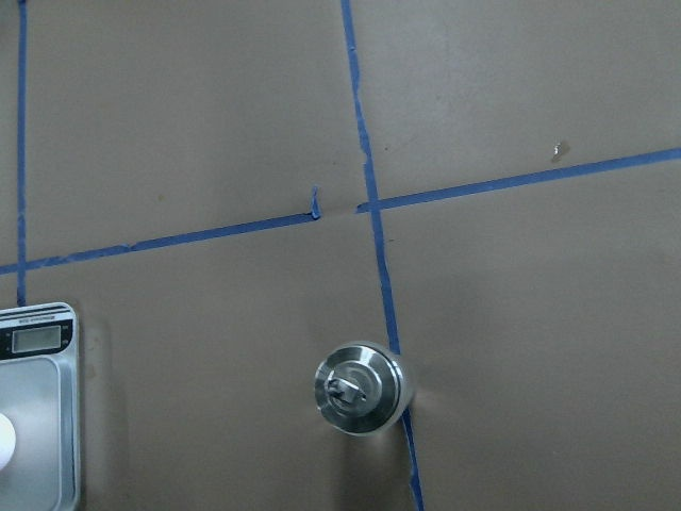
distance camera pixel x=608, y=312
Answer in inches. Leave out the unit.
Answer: 17.2
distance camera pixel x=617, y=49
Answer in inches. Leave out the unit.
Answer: 19.0
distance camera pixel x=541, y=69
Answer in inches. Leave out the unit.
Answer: 19.3
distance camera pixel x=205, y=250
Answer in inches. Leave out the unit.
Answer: 20.0
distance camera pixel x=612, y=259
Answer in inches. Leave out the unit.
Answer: 17.5
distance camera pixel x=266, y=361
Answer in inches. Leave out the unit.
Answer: 18.7
